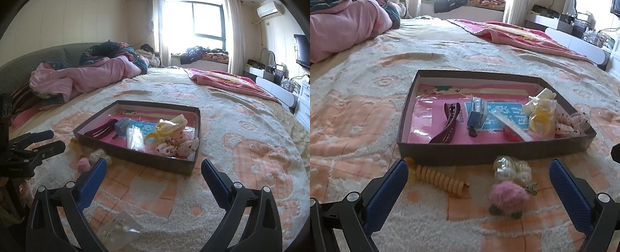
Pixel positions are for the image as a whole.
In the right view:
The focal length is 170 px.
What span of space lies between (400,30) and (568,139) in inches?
43.54

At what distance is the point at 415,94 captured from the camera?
319mm

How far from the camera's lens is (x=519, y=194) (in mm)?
151

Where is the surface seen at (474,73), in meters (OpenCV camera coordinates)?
(0.020, -0.117, 0.377)

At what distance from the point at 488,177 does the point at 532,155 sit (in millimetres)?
69

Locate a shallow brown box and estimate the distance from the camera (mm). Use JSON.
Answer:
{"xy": [492, 152], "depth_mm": 204}

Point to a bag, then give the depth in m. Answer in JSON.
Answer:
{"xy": [540, 118], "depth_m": 0.260}

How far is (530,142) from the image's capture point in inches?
8.01

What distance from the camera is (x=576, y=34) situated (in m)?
1.821

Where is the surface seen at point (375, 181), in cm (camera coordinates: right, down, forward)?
(-5.0, 3.2, 8.6)

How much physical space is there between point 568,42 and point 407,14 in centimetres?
219.7

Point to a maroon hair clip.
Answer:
[449, 123]

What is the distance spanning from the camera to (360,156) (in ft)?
0.656

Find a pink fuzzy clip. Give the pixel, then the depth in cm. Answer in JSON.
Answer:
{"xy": [507, 198], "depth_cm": 14.9}

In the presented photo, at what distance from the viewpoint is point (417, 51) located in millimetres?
569

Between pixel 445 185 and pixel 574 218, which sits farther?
pixel 445 185

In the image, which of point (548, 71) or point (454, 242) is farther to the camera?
point (548, 71)

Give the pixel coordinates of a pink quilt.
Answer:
(322, 29)

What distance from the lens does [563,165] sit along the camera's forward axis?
0.091 m

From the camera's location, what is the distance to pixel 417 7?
6.777 ft

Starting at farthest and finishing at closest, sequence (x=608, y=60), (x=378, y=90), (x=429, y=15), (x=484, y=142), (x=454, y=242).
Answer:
(x=429, y=15) → (x=608, y=60) → (x=378, y=90) → (x=484, y=142) → (x=454, y=242)

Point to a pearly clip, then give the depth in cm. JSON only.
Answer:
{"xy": [512, 166], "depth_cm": 18.1}

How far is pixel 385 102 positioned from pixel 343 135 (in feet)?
0.367
